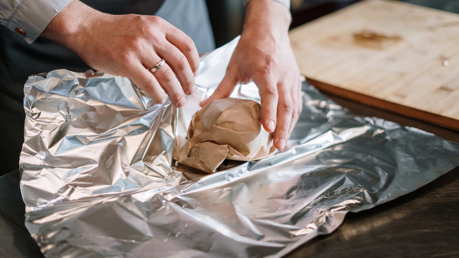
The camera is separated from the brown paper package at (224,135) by 65.9 centimeters.
